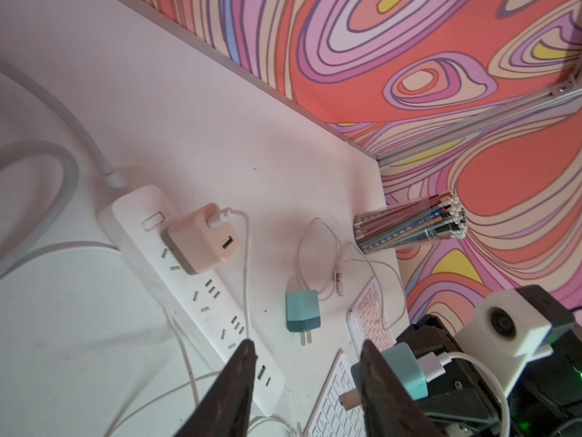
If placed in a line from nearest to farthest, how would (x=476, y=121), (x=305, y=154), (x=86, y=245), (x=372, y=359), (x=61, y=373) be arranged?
(x=372, y=359) < (x=61, y=373) < (x=86, y=245) < (x=305, y=154) < (x=476, y=121)

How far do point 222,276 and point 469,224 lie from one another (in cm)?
64.9

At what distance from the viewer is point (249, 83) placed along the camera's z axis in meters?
0.374

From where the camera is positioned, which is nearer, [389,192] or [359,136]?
[359,136]

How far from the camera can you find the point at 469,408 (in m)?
0.179

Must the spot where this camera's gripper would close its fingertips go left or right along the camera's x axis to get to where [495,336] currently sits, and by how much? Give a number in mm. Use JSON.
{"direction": "right", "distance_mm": 151}

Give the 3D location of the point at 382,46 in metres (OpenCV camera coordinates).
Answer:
(0.147, -0.258, 0.378)

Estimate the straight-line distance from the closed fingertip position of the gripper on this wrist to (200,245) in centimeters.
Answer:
11.2

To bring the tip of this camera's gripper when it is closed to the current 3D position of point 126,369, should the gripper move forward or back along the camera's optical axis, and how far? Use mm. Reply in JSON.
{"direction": "forward", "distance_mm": 89}

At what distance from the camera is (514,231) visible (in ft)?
1.809

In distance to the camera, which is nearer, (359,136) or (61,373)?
(61,373)

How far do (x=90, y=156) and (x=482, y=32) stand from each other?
21.71 inches

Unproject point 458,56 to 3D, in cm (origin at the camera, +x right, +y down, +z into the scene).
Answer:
(30.0, -27.1, 41.6)

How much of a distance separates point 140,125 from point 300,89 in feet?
0.984

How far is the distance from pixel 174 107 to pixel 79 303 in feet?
0.598

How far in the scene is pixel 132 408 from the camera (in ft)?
0.597

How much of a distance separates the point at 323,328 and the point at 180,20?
1.394 ft

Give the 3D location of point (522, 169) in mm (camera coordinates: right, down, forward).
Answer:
(557, -111, 551)

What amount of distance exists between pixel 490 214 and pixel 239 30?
0.667 m

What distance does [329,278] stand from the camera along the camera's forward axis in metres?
0.401

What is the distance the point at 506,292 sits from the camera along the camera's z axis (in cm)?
17.7

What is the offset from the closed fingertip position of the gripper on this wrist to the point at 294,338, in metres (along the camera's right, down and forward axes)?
(0.000, 0.094, 0.219)

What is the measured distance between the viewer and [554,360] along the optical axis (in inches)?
8.29

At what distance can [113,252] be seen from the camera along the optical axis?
7.58 inches

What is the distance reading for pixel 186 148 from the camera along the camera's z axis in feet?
0.846

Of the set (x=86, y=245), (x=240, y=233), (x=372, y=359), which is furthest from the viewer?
(x=240, y=233)
